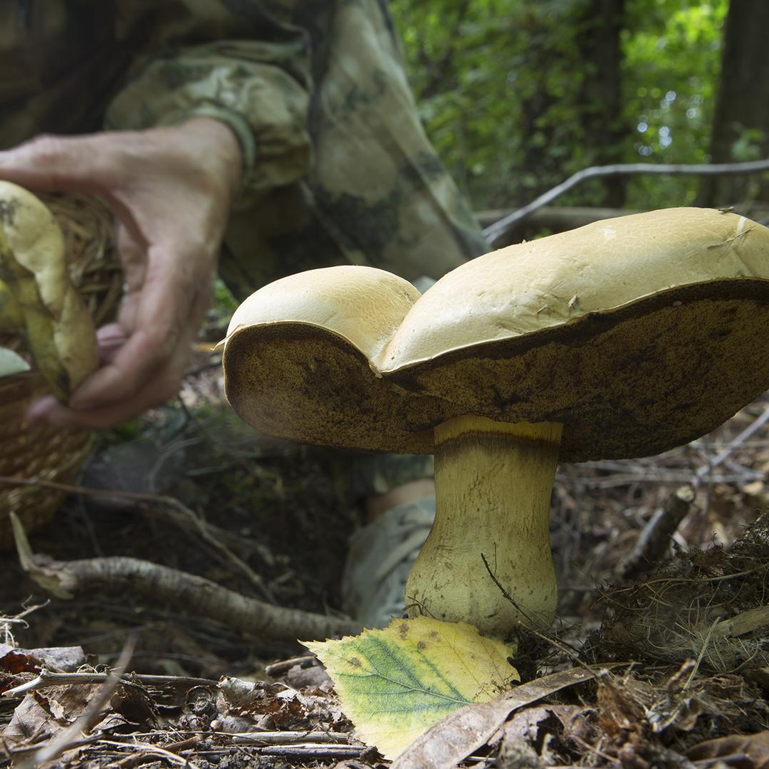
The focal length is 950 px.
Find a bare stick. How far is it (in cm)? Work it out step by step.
Location: (178, 593)
Opposite edges: (20, 555), (359, 631)
Apparent size = √((359 − 20)² + (631 − 555)²) = 347 px
Actual size ≈ 12.2 cm
Distance from the camera = focal length × actual size ÷ apparent size = 950 × 12.2 ÷ 347 = 33.4 cm
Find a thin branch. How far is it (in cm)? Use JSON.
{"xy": [176, 505], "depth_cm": 46.0}
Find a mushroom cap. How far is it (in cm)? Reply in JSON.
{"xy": [531, 339], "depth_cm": 20.6}
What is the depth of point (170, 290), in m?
0.426
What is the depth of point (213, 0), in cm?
52.2
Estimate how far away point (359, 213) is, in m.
0.587
